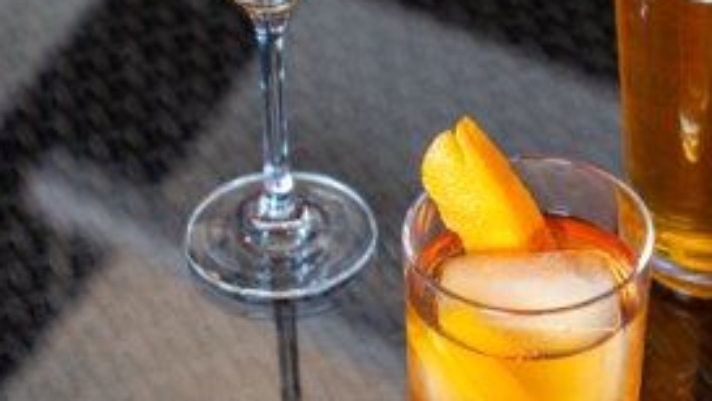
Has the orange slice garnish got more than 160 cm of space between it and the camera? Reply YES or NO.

NO

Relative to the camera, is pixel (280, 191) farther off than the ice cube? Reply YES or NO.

YES

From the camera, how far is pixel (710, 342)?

113.7 cm

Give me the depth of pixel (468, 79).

127.5 cm

